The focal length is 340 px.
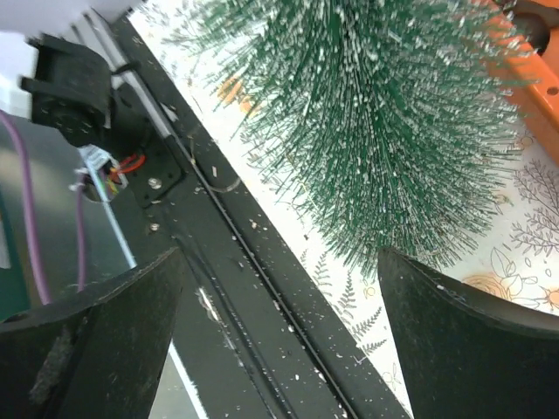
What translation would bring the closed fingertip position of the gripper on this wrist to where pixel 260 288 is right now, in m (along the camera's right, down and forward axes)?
(-0.021, 0.058, 0.201)

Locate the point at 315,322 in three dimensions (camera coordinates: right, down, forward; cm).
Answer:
(3.1, 10.4, 32.6)

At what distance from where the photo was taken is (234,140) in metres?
0.409

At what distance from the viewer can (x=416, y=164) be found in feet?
0.574

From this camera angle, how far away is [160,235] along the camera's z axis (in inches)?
15.95

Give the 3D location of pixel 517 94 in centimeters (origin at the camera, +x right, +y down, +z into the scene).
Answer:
(16.1, -8.1, 23.2)

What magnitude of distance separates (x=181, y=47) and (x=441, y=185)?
432 millimetres

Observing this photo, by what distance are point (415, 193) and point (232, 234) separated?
228mm

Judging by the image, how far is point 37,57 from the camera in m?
0.315

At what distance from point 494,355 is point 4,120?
0.744m

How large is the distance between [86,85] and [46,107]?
0.136 ft

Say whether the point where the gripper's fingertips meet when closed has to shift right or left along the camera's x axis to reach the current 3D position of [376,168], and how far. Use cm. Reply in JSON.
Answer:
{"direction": "right", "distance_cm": 5.0}

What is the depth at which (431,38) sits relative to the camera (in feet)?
0.402

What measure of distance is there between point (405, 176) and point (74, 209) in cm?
45.2

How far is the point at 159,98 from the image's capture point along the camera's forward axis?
1.552 ft

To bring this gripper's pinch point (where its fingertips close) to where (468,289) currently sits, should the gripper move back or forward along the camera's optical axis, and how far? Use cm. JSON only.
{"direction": "back", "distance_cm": 5.4}

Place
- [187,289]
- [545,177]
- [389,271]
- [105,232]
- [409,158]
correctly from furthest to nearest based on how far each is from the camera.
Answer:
[105,232]
[187,289]
[545,177]
[409,158]
[389,271]

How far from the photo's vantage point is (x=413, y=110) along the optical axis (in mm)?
147

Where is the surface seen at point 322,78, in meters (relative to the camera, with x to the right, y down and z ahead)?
(0.016, -0.053, 0.133)

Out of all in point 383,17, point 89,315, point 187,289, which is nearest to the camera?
point 89,315

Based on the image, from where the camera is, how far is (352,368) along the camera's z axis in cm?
30.6

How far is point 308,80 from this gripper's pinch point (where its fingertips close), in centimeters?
7.4

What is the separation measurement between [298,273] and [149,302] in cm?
24.1

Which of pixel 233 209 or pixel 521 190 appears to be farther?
pixel 233 209

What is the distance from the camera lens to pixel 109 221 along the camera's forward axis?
17.29 inches

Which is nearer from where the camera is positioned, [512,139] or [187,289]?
[512,139]

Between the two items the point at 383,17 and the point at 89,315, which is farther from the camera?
the point at 383,17
